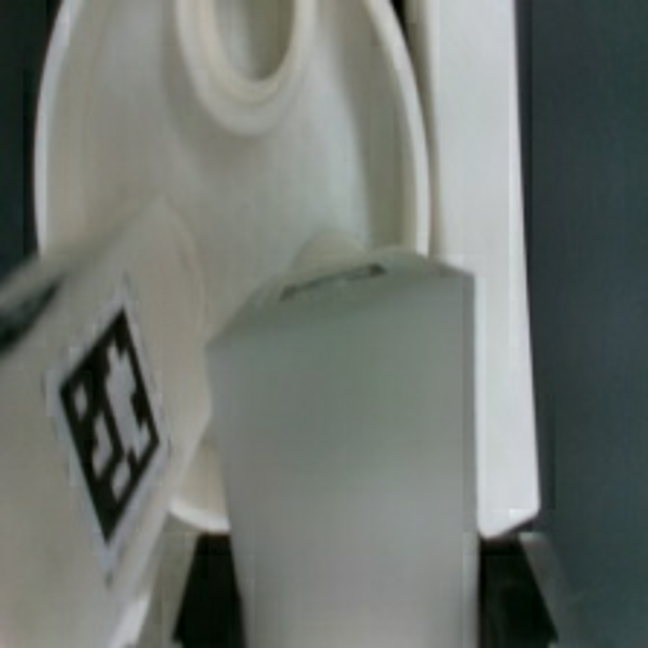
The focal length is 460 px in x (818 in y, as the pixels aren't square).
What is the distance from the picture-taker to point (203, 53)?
12.1cm

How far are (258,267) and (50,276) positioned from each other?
0.06 meters

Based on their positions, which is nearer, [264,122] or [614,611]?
[264,122]

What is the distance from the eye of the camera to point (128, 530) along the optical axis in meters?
0.09

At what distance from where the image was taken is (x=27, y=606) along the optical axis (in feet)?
0.23

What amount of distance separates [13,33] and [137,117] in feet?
0.14

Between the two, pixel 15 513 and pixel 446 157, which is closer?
pixel 15 513

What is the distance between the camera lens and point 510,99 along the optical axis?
0.11 metres

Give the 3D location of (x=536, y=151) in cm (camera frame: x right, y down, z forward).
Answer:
(6.5, -3.0, 14.4)

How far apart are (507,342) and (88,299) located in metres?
0.10

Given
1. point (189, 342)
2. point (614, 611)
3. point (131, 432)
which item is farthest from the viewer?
point (614, 611)

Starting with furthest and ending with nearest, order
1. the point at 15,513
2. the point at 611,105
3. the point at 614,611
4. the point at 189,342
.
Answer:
the point at 614,611
the point at 611,105
the point at 189,342
the point at 15,513

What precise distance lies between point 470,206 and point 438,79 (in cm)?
2.0

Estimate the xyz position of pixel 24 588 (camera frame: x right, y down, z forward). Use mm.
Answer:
(-48, 24, 72)

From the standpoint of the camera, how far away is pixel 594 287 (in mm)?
155

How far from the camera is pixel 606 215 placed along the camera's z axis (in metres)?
0.15

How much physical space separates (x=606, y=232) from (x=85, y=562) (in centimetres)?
15.6

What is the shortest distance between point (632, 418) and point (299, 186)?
0.13m

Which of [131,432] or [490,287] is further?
[490,287]

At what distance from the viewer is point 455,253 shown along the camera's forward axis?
0.393ft

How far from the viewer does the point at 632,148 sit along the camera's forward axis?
14.5 centimetres

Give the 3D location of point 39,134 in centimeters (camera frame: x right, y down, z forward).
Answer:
(-6.9, -2.5, 11.0)

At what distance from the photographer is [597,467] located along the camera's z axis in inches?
6.69
